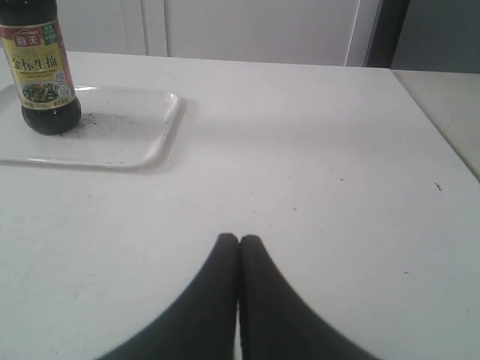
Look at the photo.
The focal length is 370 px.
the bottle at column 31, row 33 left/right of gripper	left
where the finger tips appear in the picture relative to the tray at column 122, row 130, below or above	below
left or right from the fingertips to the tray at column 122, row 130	left
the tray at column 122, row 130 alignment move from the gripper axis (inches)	left: 5.7, down: 2.2
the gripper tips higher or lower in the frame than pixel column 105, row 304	higher
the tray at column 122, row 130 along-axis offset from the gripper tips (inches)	14.3
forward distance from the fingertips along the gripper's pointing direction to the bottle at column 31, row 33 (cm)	31.7
